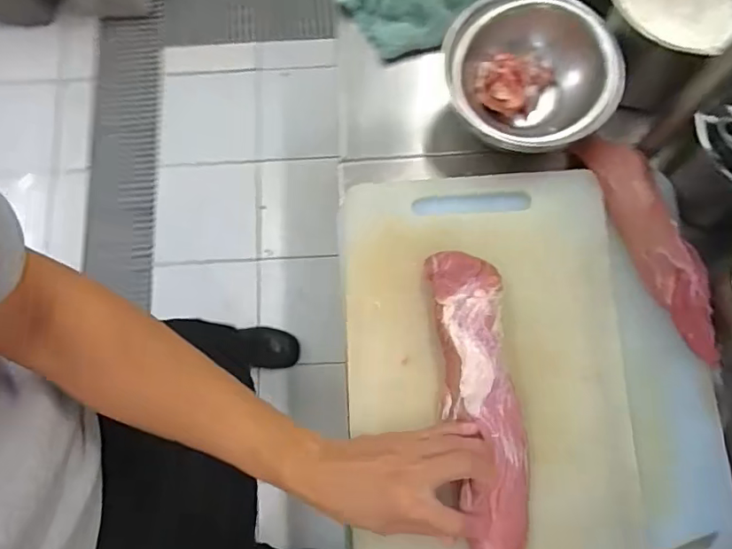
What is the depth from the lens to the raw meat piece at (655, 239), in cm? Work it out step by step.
Edges: (592, 136), (718, 367)
Actual size parallel to the image plane: about 24.9 cm
Apparent size = sqrt((718 - 592)^2 + (367 - 136)^2) = 263 px
Focal length: about 510 px
Depth = focal length * actual size / apparent size = 510 * 24.9 / 263 = 48.3 cm
